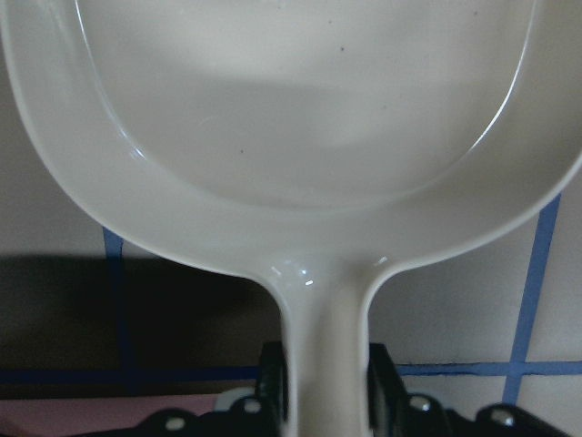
What is the direct line distance between point x=200, y=171 and point x=265, y=260, in cm?

The direct distance between point x=200, y=171 and point x=265, y=260 works out to 6.3 centimeters.

is point x=253, y=74 closer than 8 centimeters to the camera
Write 1 for yes and 0 for no.

0

Camera-wise, point x=193, y=78 or point x=29, y=214, which is closer?

Point x=193, y=78 and point x=29, y=214 differ in depth, and the closer of them is point x=193, y=78.

What's the z-distance of point x=419, y=225 from the camera, in cm?

The range from the camera to point x=419, y=225 is 17.6 centimeters.

Who is nearer to the camera, point x=265, y=260 or point x=496, y=78?

Looking at point x=265, y=260 and point x=496, y=78, what sits nearer the lens is point x=265, y=260.

Give me the depth of point x=200, y=171. In cm, please.

Seen from the camera, point x=200, y=171 lies at a depth of 19.9 centimeters.

Work out how far point x=253, y=74 is from point x=419, y=225. In cm, please.

The estimated distance from point x=419, y=225 to point x=253, y=74 is 10.1 centimeters.

